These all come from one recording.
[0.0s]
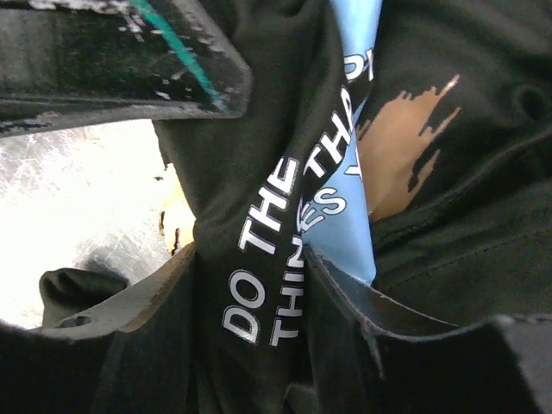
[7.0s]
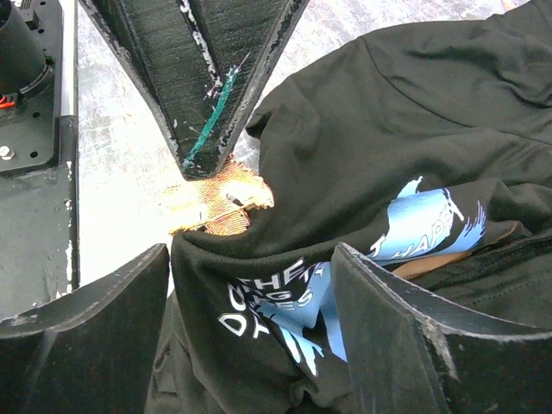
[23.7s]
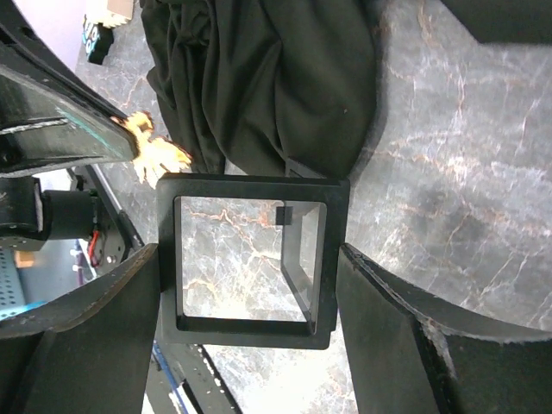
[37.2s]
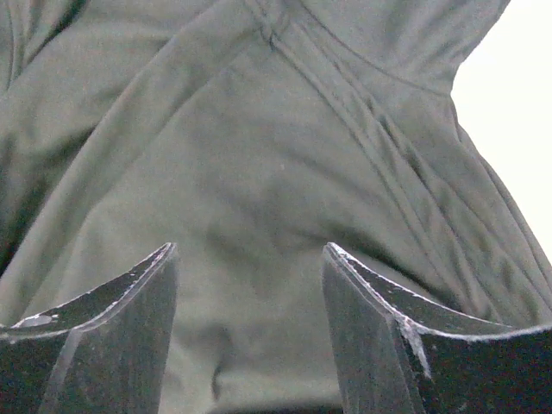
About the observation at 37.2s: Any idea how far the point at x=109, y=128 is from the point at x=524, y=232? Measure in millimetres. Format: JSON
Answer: {"estimate_mm": 226}
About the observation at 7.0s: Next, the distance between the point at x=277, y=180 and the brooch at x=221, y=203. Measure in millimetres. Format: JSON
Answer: {"estimate_mm": 73}
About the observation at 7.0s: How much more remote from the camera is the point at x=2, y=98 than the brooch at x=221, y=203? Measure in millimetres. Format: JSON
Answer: {"estimate_mm": 164}
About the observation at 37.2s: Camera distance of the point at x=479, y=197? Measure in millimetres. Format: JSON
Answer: {"estimate_mm": 199}
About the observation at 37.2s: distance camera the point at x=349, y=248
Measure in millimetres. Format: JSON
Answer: {"estimate_mm": 199}
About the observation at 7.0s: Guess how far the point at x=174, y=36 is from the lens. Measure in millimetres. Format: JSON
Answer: {"estimate_mm": 99}
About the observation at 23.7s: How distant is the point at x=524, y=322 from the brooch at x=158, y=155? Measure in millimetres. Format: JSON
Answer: {"estimate_mm": 181}
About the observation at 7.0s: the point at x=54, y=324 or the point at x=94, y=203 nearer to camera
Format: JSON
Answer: {"estimate": "point at x=54, y=324"}
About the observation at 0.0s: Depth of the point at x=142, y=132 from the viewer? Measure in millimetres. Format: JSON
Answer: {"estimate_mm": 165}
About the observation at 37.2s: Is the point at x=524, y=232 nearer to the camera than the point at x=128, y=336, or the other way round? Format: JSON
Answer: {"estimate": "point at x=128, y=336"}
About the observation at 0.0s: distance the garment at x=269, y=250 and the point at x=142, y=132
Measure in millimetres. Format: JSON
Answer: {"estimate_mm": 85}
